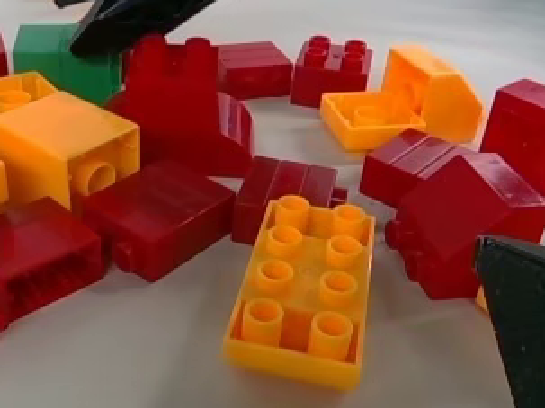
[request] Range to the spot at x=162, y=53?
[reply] 24.7 cm
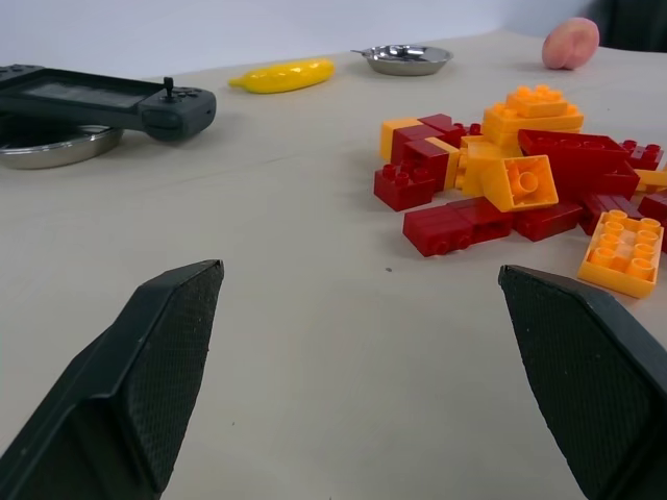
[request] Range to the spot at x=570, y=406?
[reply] 7.2 cm
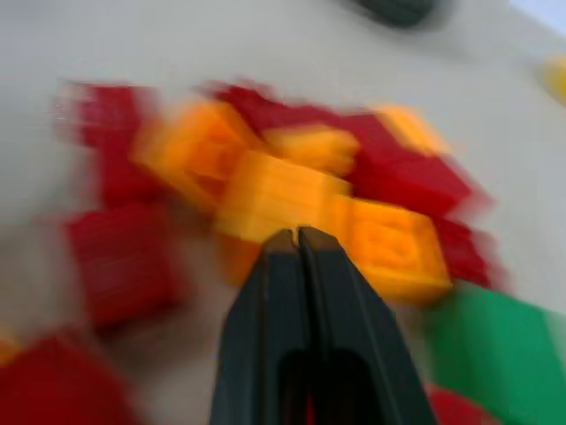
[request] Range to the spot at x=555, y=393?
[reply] 10.6 cm
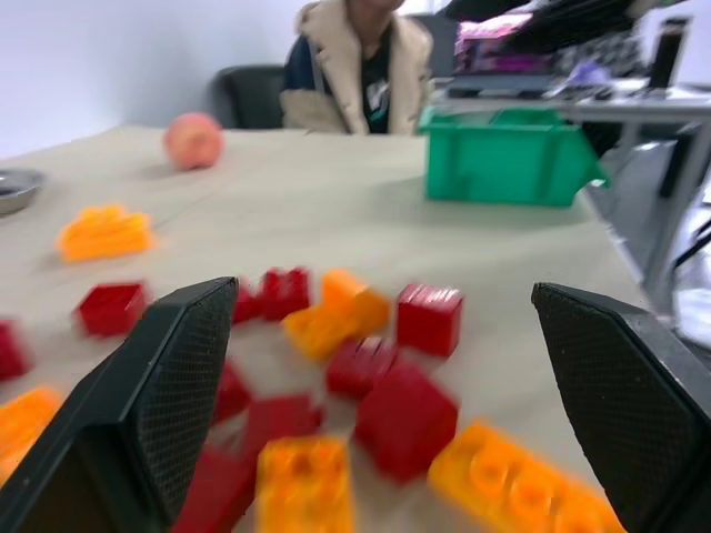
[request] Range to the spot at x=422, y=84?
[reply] 94.8 cm
